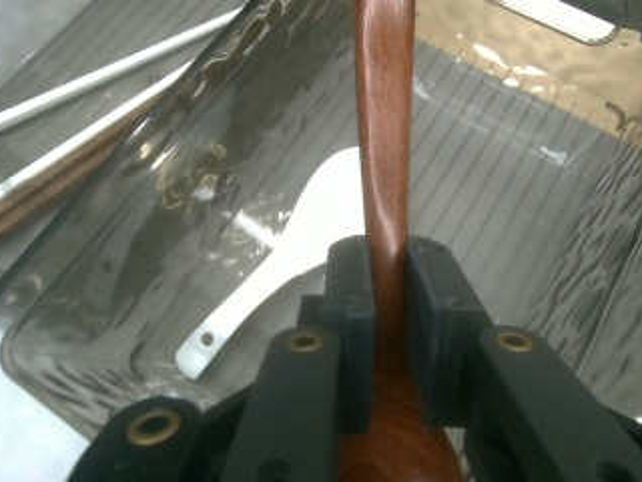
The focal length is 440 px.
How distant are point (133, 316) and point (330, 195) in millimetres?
109

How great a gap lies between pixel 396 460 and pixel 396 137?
0.07 metres

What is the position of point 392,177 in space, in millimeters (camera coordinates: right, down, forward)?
(15, -13, 91)

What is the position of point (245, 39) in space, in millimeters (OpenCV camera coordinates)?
(-30, -82, 179)

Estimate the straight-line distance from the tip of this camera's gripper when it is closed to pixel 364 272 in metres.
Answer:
0.03

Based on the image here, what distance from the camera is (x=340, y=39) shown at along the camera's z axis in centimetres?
25.1

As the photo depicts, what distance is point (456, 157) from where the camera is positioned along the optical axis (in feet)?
0.75

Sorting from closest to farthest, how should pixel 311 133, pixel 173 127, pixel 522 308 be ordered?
pixel 173 127, pixel 522 308, pixel 311 133

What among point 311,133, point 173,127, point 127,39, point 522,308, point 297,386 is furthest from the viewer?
point 127,39

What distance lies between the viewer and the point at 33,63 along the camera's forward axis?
0.27 meters

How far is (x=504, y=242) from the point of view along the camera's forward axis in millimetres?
214

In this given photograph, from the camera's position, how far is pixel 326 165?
0.21 m

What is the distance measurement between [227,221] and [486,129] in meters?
0.15

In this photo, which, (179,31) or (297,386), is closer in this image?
(297,386)

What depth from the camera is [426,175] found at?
22.7cm

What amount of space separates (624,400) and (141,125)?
0.642 ft

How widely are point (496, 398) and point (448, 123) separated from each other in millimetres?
201

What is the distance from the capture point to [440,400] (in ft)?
0.25

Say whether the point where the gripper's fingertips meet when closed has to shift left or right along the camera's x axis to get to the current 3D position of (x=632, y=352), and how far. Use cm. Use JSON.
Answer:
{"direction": "right", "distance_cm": 10.3}

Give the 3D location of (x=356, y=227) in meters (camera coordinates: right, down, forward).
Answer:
(0.017, -0.006, 0.206)

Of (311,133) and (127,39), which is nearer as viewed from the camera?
(311,133)

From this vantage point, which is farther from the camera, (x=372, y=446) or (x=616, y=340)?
(x=616, y=340)

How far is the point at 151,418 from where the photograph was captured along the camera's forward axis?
61 millimetres

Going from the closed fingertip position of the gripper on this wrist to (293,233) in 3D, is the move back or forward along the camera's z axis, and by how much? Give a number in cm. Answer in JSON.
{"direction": "forward", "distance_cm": 9.4}

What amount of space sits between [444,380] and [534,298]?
0.15 m

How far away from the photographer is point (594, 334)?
0.13 metres

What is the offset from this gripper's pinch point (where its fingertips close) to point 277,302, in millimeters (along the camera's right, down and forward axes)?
(-36, 21, 99)
